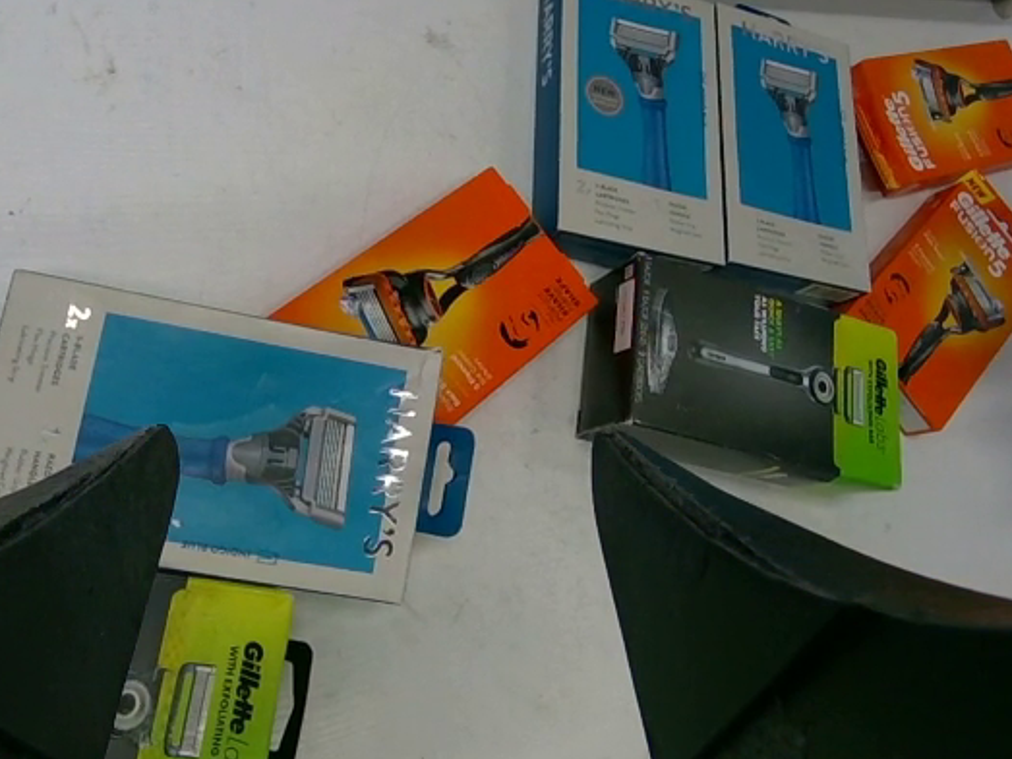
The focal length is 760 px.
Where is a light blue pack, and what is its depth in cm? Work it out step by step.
Pixel: (629, 134)
Edge pixels: (536, 113), (716, 113)
Size in the image = 716 − 536 = 180 px
Physical size ≈ 11.7 cm
Distance from the camera = focal length × physical size ÷ size in the image = 760 × 11.7 ÷ 180 = 49.4 cm
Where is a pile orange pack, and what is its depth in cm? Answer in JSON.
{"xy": [943, 115], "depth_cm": 56.6}
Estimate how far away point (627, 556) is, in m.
0.126
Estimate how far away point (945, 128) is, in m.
0.561
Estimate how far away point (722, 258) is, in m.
0.452
